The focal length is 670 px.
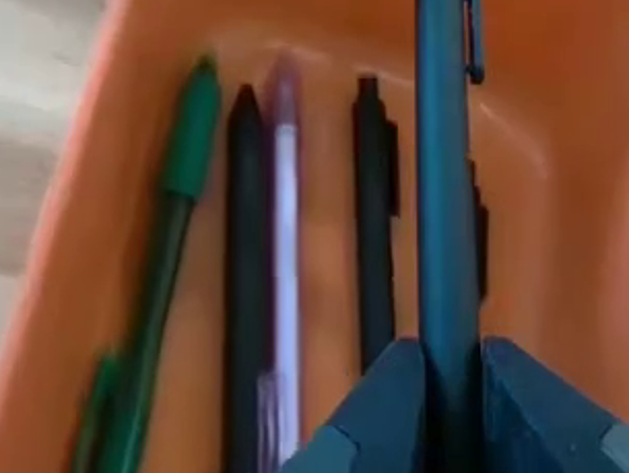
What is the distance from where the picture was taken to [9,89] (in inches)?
7.43

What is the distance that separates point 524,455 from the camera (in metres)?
0.08

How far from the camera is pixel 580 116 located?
0.20 metres

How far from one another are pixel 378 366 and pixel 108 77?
83mm

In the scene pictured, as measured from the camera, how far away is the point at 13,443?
0.419 ft

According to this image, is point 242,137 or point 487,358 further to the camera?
point 242,137

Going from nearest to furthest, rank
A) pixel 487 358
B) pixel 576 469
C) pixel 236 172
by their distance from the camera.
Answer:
pixel 576 469 → pixel 487 358 → pixel 236 172

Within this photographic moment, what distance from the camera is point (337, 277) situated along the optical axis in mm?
190

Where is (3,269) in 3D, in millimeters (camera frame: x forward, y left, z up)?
(175, 76, -8)

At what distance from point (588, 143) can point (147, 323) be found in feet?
0.45

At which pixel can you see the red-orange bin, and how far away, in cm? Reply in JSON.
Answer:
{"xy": [627, 191], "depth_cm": 18.1}

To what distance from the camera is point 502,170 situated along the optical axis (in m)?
0.20

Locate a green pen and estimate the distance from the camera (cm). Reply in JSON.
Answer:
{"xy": [153, 284], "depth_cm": 17.0}

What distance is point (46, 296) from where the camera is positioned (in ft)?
0.42

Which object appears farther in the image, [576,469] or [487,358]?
[487,358]

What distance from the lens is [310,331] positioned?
0.18 metres

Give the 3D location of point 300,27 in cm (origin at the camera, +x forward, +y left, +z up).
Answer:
(20.3, 0.4, 6.2)

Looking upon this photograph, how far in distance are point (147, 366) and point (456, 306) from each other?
94 mm
